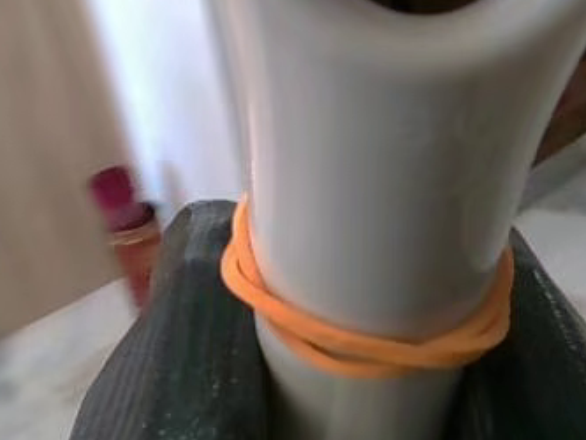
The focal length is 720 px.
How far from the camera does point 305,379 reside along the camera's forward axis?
6.5cm

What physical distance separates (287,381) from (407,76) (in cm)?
3.1

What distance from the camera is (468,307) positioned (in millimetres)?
62

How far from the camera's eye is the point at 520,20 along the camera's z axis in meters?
0.071

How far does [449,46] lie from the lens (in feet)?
0.229

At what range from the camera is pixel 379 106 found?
7.3 cm

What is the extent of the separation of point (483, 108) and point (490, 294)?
0.021 m

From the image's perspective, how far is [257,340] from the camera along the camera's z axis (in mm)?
67

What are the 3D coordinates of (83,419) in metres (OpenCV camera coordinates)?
(-0.020, 0.019, 0.068)

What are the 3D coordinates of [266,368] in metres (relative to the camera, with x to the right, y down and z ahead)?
(-0.002, 0.014, 0.067)

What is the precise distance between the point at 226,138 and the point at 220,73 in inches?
3.91

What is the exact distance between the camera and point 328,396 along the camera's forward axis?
65 millimetres

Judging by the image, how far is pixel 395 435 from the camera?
0.069 meters

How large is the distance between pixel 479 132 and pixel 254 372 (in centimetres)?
3.5

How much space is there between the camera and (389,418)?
0.066m

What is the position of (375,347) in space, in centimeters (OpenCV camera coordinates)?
(0.7, 1.1, 6.1)
